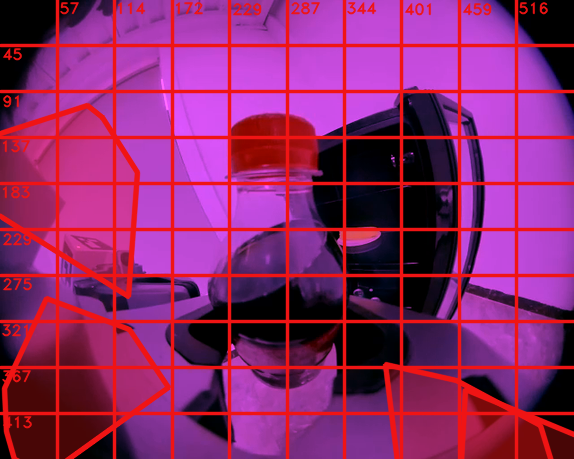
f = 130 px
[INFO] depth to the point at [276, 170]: 67 millimeters
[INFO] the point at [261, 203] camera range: 73 millimeters
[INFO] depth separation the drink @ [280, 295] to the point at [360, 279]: 633 millimeters
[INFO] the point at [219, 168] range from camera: 666 millimeters
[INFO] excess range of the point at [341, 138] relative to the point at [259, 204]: 181 millimeters
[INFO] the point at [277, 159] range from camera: 65 millimeters
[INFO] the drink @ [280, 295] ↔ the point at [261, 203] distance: 51 millimeters
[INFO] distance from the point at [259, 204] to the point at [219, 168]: 758 millimeters
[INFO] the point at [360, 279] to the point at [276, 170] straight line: 834 millimeters
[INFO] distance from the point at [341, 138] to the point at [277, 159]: 275 millimeters
